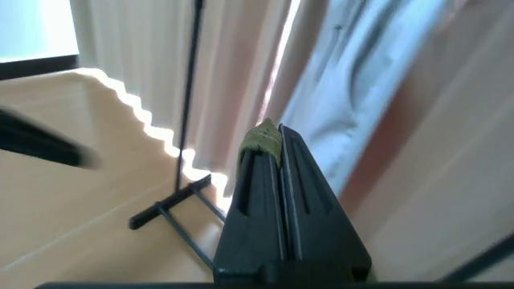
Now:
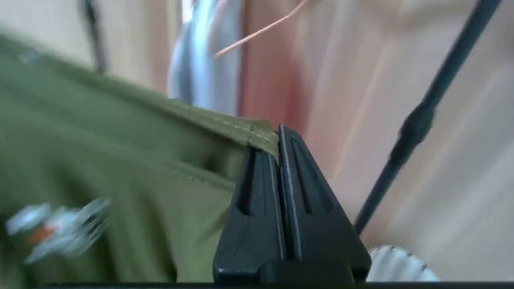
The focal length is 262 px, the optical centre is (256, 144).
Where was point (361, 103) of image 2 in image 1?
[483, 141]
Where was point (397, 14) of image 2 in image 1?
out of view
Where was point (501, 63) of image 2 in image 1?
out of view
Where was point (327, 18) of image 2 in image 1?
[480, 37]
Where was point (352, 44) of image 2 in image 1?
[502, 72]
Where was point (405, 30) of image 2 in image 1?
out of view
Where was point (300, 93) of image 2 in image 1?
[410, 113]
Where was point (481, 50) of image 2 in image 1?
out of view
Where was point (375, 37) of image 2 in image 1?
out of view
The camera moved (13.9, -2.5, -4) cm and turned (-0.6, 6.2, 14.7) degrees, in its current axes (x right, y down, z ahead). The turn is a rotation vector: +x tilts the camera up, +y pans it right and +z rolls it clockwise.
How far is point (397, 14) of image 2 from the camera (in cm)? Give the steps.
Same point in image 1: out of view, so can't triangulate
Depth ~ 47.3 cm
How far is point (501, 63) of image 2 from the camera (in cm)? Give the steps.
Same point in image 1: out of view, so can't triangulate
Depth ~ 47.0 cm
